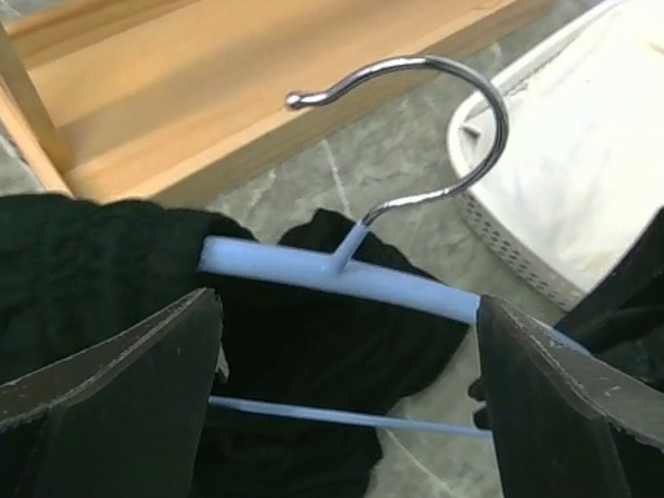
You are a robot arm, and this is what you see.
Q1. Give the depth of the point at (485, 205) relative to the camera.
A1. 46.2 cm

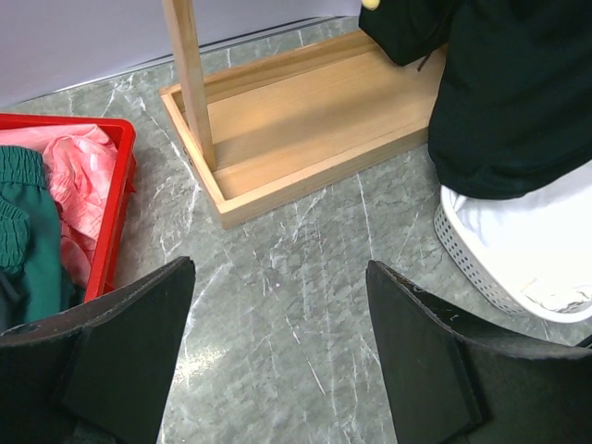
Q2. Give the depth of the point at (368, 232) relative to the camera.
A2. 53.6 cm

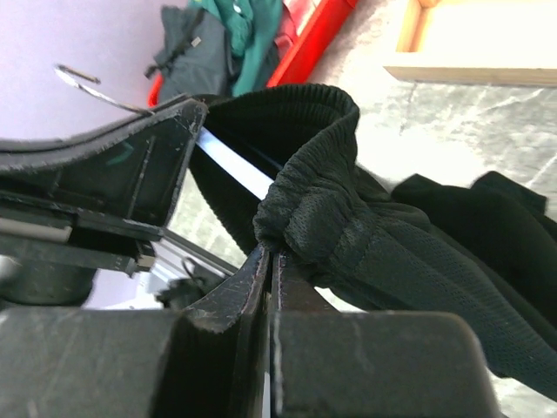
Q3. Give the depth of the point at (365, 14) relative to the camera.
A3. 51.1 cm

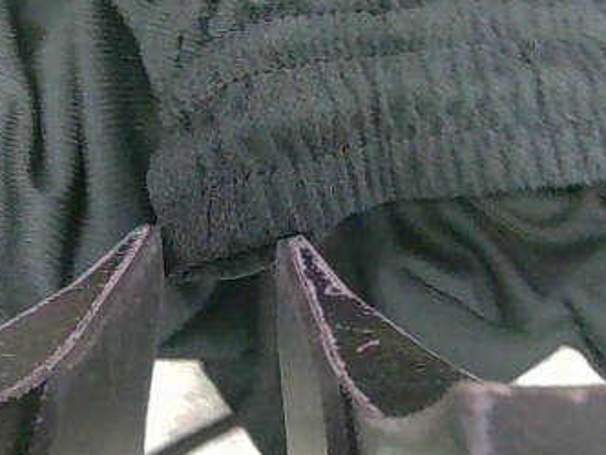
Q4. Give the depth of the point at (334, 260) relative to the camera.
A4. 20.3 cm

